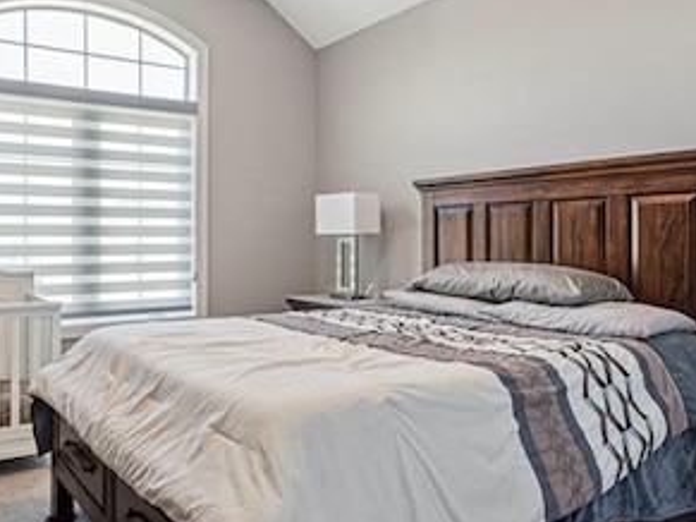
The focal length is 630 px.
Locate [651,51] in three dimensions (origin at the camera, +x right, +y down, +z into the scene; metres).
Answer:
(1.41, -1.00, 3.12)

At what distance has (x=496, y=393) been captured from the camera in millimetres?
1837

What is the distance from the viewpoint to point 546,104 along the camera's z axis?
3549 millimetres

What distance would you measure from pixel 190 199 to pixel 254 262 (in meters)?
0.70

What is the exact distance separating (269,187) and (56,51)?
1.80 meters

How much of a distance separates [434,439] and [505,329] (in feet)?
3.85

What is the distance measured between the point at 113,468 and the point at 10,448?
1.60m

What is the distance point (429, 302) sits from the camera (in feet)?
10.3

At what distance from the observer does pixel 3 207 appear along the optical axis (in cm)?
374

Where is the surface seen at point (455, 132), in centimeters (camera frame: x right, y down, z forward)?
(65, -82, 405)

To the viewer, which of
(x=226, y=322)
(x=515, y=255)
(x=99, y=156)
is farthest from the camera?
(x=99, y=156)

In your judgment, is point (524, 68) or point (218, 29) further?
point (218, 29)

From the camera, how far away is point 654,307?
2783 millimetres

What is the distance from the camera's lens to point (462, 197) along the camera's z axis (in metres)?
3.79

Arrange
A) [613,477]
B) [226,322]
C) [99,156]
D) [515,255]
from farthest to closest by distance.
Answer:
[99,156] > [515,255] > [226,322] > [613,477]

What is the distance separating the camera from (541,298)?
2.88 metres

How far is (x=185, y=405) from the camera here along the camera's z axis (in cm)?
172

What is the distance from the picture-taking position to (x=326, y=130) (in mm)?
5050

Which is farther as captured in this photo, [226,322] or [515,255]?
[515,255]

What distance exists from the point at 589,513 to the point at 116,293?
323 cm

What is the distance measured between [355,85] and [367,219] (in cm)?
116

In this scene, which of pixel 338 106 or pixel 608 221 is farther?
pixel 338 106

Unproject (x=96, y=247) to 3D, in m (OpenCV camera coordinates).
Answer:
(-1.72, -0.10, 4.13)
